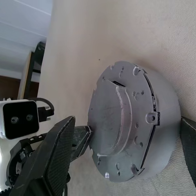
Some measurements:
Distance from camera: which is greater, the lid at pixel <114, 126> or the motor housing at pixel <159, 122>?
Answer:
The lid
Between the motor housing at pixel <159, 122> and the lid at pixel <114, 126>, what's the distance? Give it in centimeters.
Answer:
3.5 centimetres
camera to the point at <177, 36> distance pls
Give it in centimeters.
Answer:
12.5 centimetres
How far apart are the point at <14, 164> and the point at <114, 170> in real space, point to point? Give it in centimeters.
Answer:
11.6 centimetres
